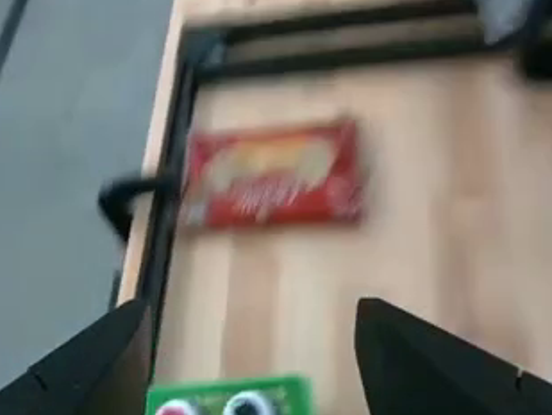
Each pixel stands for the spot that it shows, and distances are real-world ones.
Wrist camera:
The distance of pixel (233, 161) from pixel (315, 170) is about 8 centimeters.
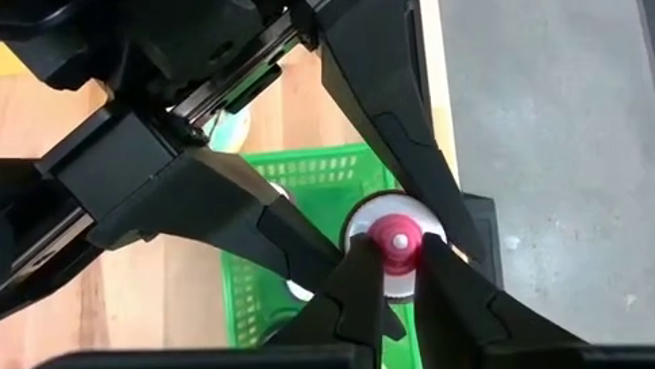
The distance of pixel (563, 34) from pixel (574, 192) is about 50 centimeters.
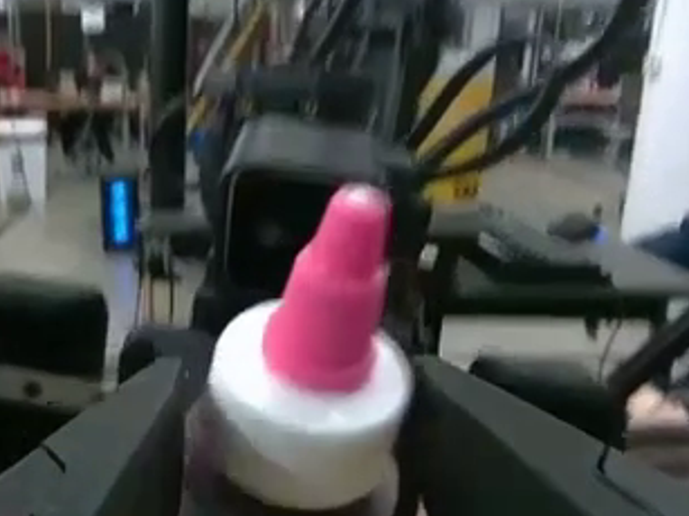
The distance of pixel (196, 52) from pixel (57, 111) is about 454 centimeters.
